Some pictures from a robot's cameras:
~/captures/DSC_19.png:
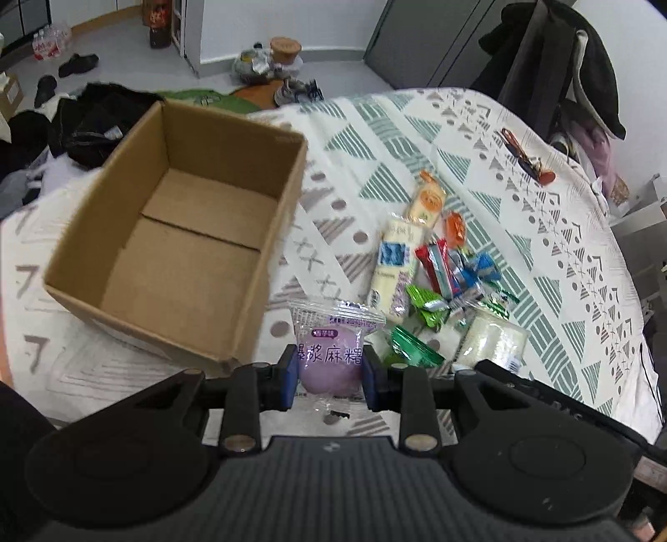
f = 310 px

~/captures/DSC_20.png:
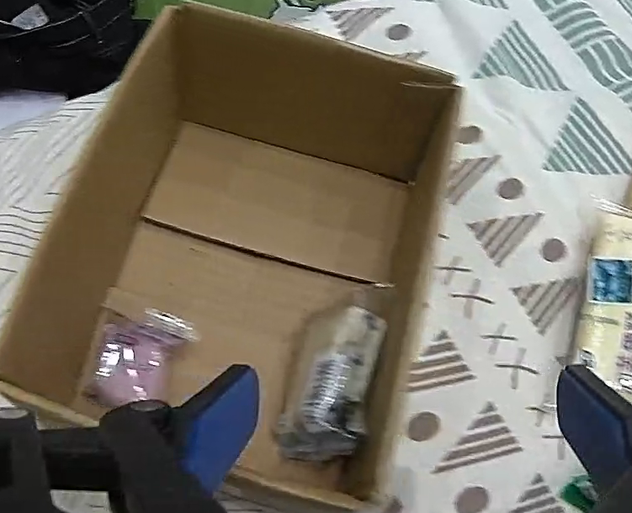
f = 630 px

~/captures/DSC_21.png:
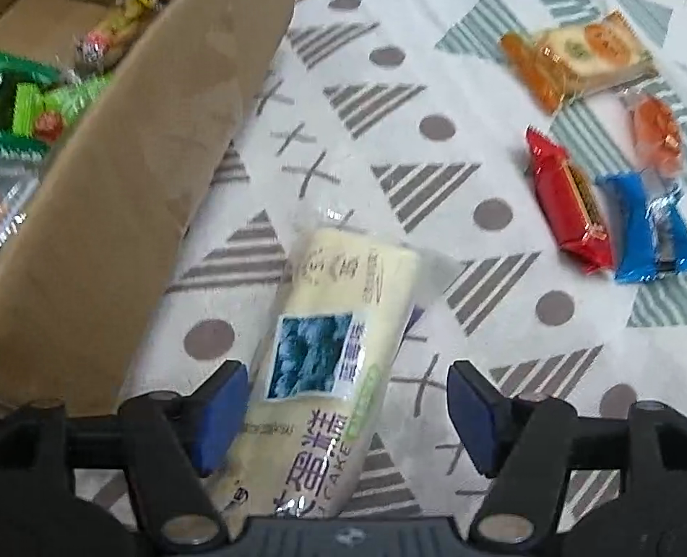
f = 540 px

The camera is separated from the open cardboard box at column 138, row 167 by twelve centimetres.
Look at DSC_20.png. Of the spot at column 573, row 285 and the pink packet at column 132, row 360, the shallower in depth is the pink packet at column 132, row 360.
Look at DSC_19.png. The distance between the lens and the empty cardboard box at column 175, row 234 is twenty-seven centimetres.
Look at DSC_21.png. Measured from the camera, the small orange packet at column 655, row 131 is twenty-three centimetres away.
